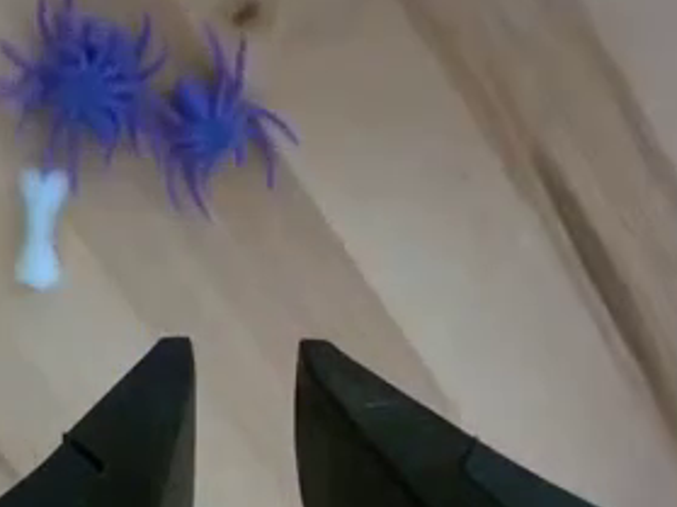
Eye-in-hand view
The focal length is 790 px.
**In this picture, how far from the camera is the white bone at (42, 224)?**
14.9 cm

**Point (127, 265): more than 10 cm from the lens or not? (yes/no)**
yes

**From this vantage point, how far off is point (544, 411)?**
17.7 cm

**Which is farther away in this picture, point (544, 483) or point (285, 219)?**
point (285, 219)

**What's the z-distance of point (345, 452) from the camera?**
8.5 cm

